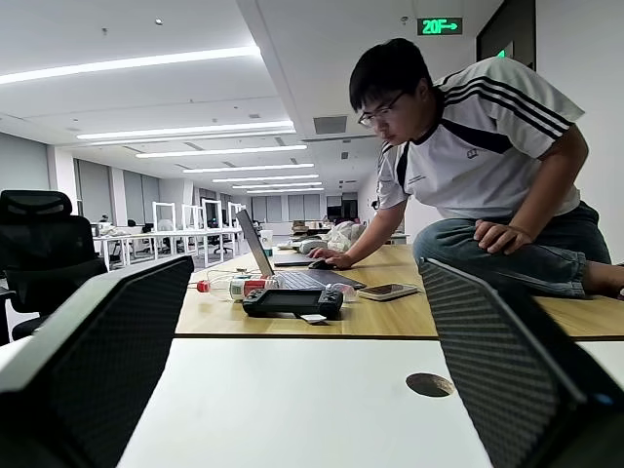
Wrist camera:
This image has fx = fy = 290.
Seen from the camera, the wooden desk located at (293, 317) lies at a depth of 0.578m.
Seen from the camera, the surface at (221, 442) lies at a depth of 0.257m.
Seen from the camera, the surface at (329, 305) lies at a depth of 0.568m.
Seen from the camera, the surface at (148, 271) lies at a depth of 0.075m.
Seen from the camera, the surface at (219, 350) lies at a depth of 0.433m.
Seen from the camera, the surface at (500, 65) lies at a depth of 0.737m.
